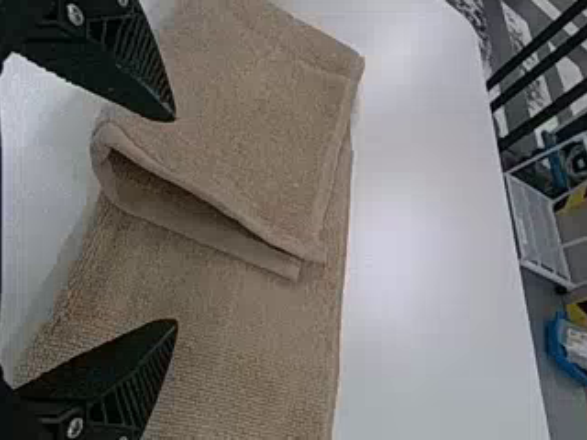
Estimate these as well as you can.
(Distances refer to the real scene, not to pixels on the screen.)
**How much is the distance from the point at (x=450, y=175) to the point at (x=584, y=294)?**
Best guess: 191.1 cm.

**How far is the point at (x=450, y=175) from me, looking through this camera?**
Roughly 43.5 cm.

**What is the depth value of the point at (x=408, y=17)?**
The depth is 57.0 cm.

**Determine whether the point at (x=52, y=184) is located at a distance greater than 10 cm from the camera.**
Yes.

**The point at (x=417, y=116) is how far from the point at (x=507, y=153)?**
Roughly 218.6 cm.

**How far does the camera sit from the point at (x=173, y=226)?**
Maybe 25.4 cm.

